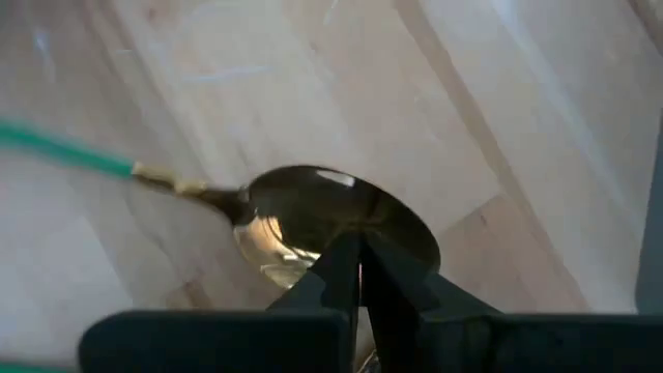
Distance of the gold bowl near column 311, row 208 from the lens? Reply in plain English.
Measured from the camera, the gold bowl near column 311, row 208 is 107 millimetres away.

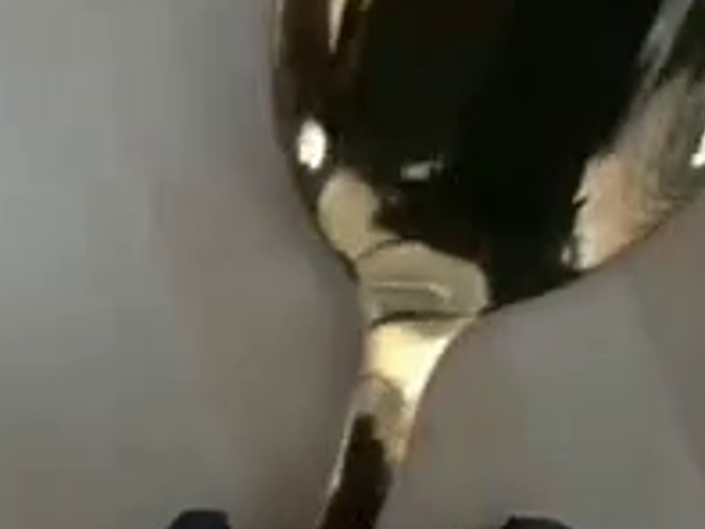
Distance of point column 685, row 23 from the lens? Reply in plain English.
Measured from the camera, point column 685, row 23 is 96 millimetres away.

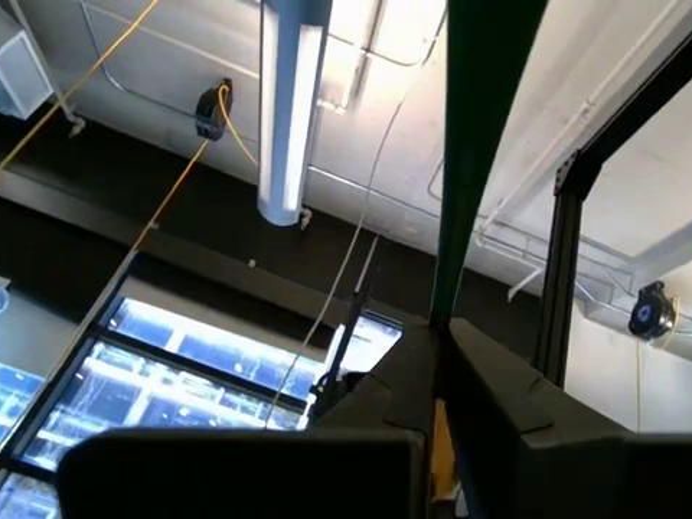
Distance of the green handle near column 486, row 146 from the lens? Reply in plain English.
Measured from the camera, the green handle near column 486, row 146 is 70 millimetres away.

